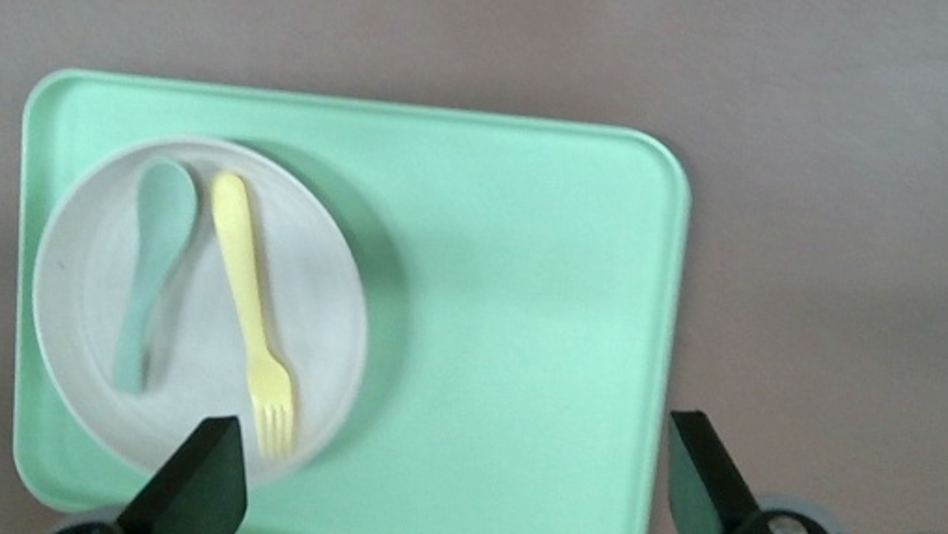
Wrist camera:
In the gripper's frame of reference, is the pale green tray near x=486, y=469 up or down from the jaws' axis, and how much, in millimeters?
down by 136
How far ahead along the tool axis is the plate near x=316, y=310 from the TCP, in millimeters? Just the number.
236
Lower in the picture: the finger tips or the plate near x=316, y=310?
the finger tips
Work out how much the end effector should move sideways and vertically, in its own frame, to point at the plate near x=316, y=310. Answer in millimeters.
left by 92 and down by 50
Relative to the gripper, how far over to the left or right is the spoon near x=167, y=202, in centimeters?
left by 17.1
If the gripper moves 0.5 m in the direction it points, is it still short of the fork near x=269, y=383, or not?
nope
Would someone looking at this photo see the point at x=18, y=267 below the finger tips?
nope
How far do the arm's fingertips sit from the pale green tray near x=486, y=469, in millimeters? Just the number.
259
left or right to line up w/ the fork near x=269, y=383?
left
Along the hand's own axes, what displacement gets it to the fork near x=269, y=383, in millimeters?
left by 118, down by 90 and forward by 231
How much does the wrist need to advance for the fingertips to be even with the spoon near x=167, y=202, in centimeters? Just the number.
23.2
